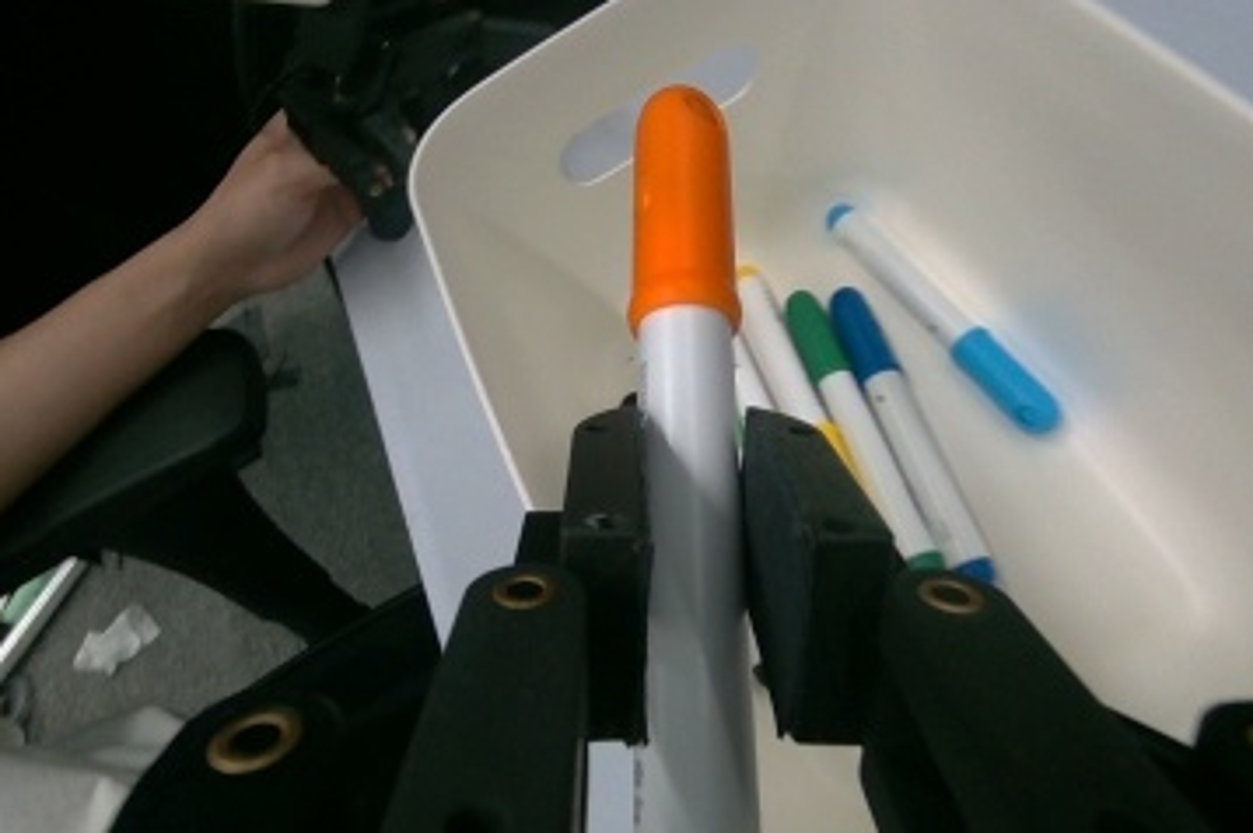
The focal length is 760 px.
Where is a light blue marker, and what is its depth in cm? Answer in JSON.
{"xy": [1016, 390], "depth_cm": 28.0}
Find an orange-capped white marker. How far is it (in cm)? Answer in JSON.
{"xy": [694, 778], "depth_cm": 8.4}
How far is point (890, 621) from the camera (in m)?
0.07
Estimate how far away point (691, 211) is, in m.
0.13
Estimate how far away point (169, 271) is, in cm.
38.5
